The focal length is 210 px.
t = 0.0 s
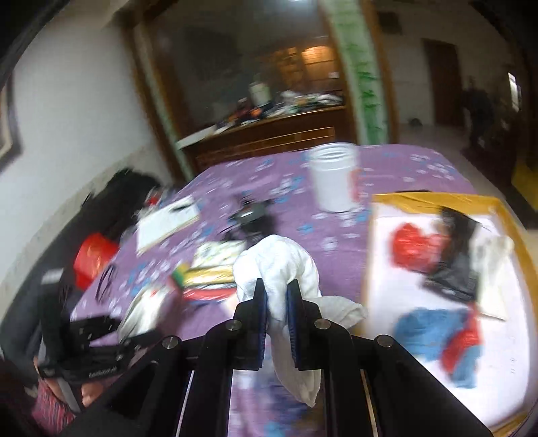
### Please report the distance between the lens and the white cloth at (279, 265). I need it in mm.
120 mm.

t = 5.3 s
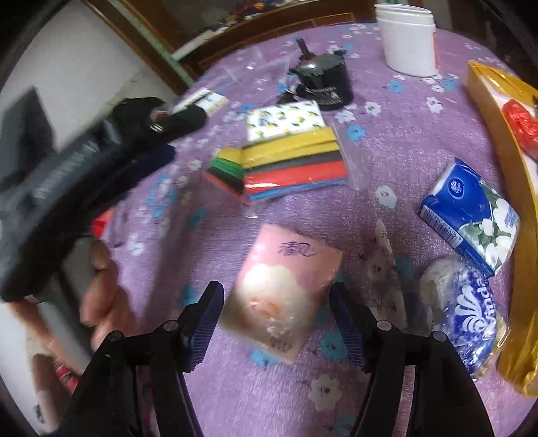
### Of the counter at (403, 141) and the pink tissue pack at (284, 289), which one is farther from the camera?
The counter.

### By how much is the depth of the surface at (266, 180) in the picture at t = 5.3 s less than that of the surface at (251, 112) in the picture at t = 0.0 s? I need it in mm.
988 mm.

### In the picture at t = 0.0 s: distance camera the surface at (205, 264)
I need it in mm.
279 mm.

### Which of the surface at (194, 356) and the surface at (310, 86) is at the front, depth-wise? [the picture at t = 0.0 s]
The surface at (194, 356).

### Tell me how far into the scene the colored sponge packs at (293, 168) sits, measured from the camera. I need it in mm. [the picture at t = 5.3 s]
151 mm.

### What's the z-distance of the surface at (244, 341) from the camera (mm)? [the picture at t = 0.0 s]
72 mm.

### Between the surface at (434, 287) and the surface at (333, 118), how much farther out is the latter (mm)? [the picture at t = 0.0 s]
817 mm.

